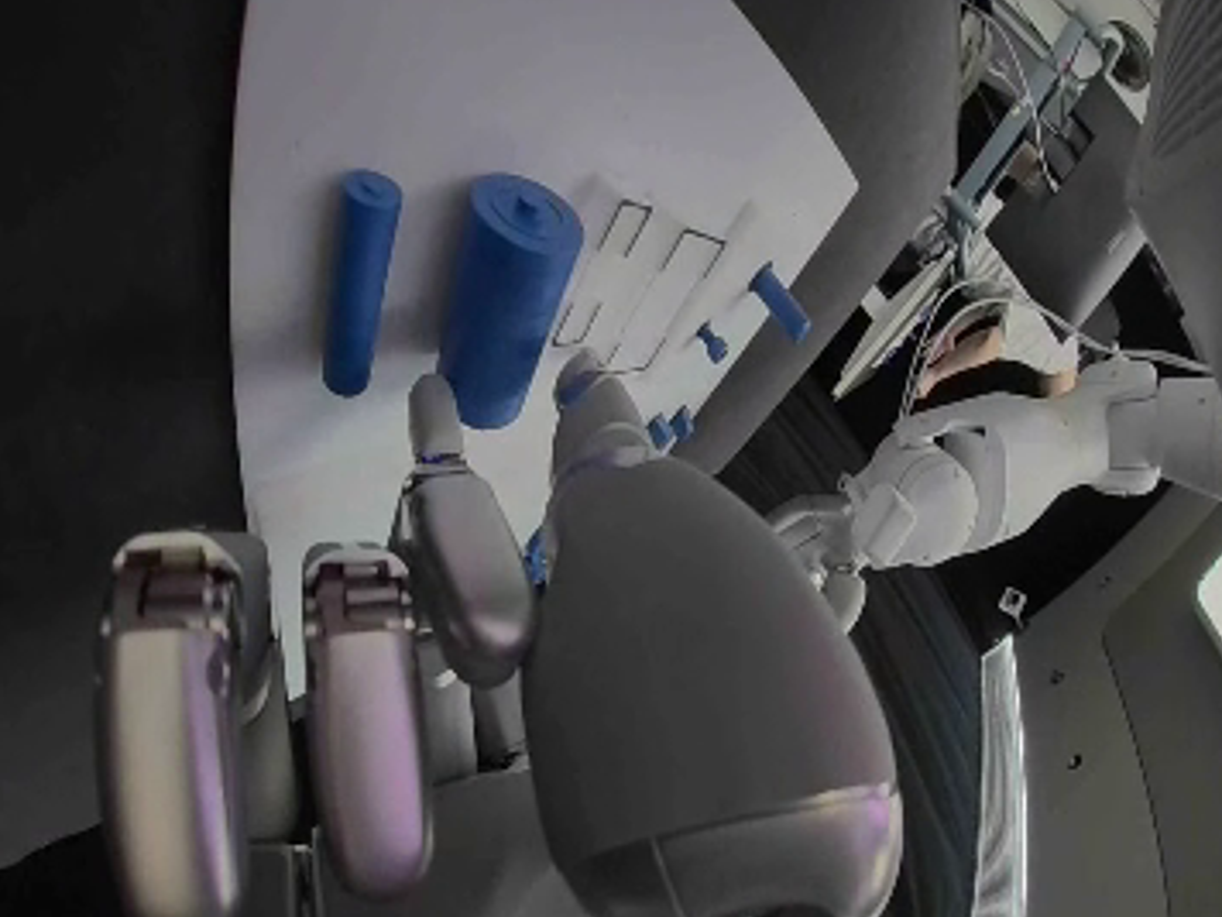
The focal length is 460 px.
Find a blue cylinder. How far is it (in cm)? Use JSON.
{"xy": [523, 242], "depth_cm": 10.9}
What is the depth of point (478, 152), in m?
0.114
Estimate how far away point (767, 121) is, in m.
0.171
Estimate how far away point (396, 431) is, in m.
0.179
